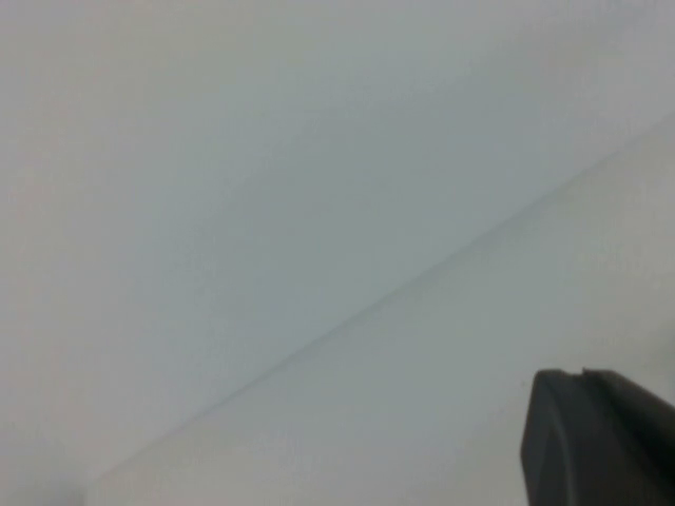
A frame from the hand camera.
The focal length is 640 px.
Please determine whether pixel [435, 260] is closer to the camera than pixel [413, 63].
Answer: No
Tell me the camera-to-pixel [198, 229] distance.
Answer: Roughly 20.9 inches
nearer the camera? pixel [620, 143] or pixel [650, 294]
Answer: Pixel [650, 294]
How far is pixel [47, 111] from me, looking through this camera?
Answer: Roughly 17.8 inches
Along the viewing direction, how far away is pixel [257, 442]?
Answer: Roughly 22.1 inches
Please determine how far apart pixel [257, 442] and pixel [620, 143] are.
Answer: Roughly 18.0 inches
